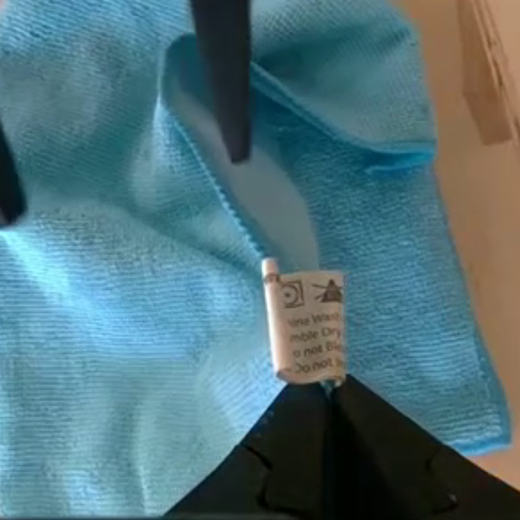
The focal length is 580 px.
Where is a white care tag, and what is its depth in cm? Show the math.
Position in the image: (303, 294)
Opposite edges: (302, 273), (306, 382)
Apparent size = sqrt((306 - 302)^2 + (382 - 273)^2) = 109 px
Real size: about 1.8 cm
Distance = focal length * real size / apparent size = 580 * 1.8 / 109 = 9.6 cm
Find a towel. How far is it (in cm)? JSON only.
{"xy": [134, 385], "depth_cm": 20.9}
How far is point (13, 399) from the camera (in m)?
0.207
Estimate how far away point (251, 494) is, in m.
0.062
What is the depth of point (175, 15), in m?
0.210
